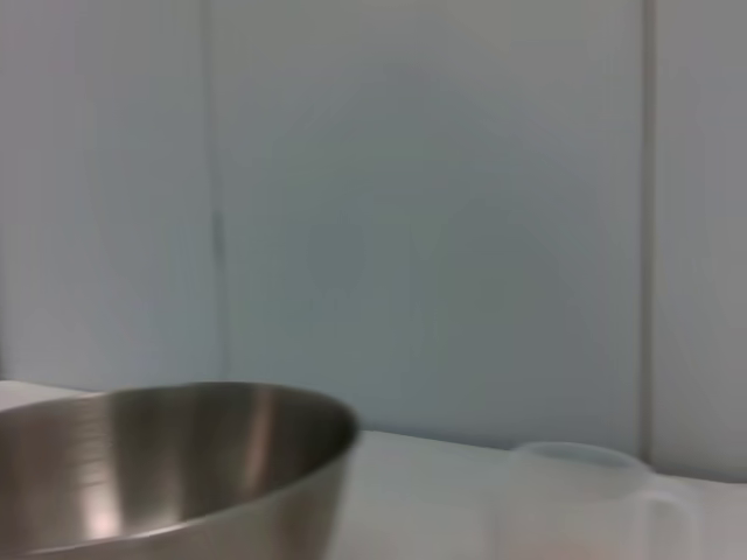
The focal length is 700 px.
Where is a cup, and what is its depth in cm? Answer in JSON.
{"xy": [585, 495], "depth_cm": 47.4}
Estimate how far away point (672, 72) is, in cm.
46.4
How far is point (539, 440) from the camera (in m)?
0.55
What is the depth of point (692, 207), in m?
0.47
